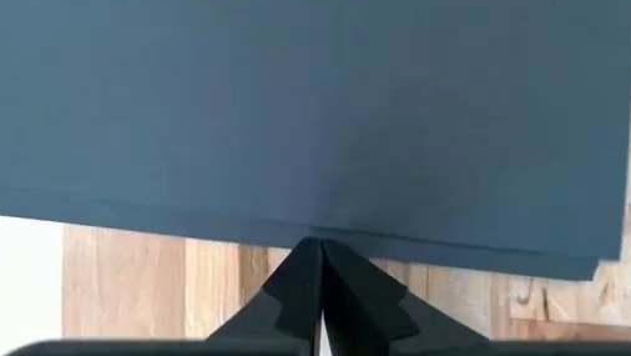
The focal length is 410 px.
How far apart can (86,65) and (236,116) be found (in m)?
0.050

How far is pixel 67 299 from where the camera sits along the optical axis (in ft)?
0.387

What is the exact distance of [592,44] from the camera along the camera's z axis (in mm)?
101

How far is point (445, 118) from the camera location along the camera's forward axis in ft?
0.344

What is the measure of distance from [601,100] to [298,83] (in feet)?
0.239

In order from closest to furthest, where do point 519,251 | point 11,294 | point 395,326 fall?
point 395,326 < point 519,251 < point 11,294

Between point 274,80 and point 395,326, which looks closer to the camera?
point 395,326

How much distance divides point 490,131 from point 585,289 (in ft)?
0.140

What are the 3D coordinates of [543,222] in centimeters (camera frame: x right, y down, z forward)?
(5.4, 1.1, 10.0)

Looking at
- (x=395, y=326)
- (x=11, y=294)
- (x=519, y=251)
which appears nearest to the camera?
(x=395, y=326)

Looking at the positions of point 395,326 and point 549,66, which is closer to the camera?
point 395,326

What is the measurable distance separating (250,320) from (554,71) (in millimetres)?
92

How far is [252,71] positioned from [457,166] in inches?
2.34

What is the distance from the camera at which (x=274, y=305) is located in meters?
0.067

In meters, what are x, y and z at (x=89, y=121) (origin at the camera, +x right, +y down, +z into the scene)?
(-0.068, -0.017, 0.117)

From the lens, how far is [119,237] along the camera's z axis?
0.383 ft

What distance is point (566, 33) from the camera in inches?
4.02

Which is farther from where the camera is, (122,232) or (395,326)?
(122,232)

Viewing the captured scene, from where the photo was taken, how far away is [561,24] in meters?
0.102

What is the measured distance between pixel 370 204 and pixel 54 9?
11.3cm

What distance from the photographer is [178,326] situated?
112mm

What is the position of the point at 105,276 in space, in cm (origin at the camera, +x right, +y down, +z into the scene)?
(-6.3, 3.0, 11.7)

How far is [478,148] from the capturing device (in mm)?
103
